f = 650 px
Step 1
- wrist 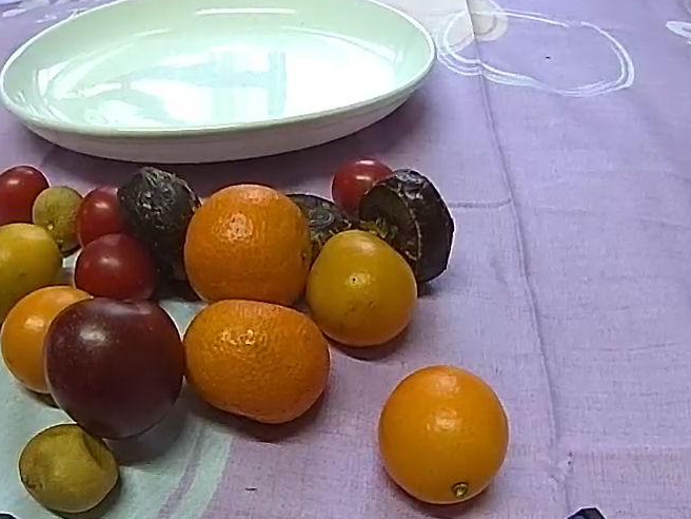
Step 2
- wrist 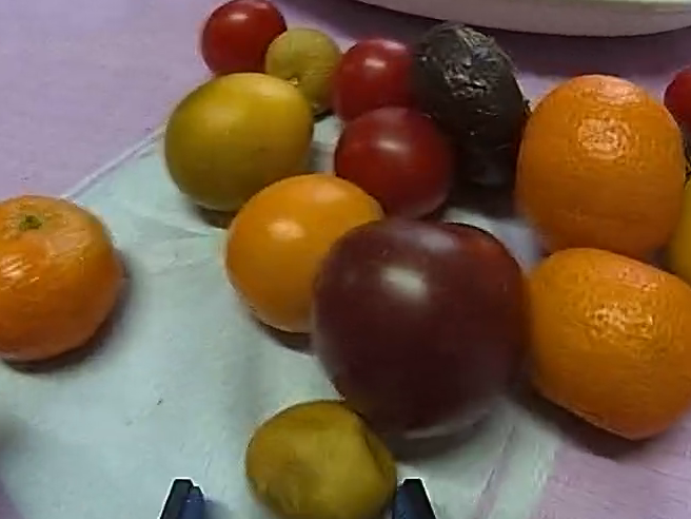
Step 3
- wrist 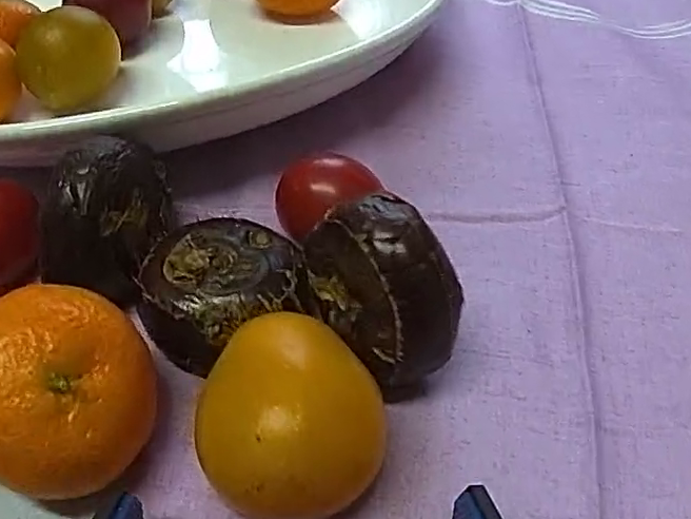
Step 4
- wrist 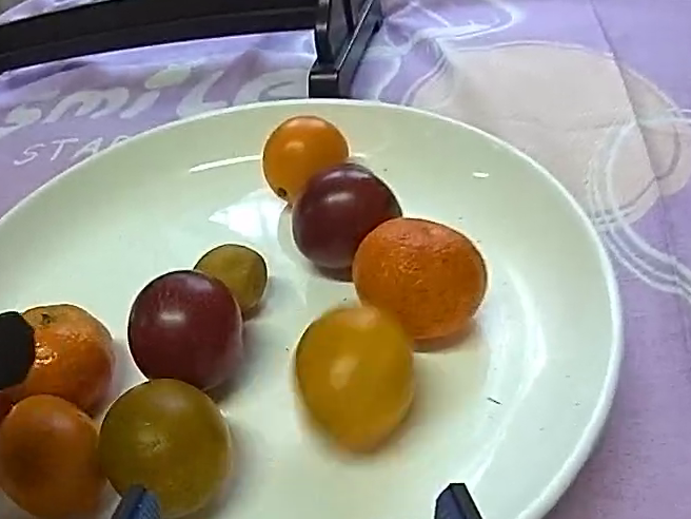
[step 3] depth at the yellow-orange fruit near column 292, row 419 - 11.4 centimeters
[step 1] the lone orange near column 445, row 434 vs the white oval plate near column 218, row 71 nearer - The lone orange
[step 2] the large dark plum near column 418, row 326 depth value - 10.5 centimeters
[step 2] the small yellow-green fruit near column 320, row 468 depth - 11.4 centimeters
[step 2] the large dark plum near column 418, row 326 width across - 3.8 centimeters
